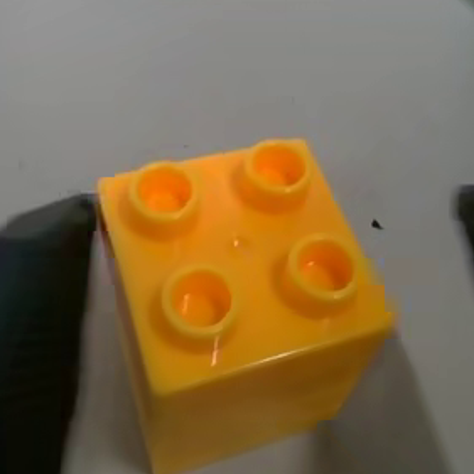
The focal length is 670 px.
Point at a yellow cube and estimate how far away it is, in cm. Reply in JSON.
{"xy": [258, 316], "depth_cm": 8.3}
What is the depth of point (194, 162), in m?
0.10
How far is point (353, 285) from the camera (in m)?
0.08
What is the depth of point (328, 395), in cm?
9.5
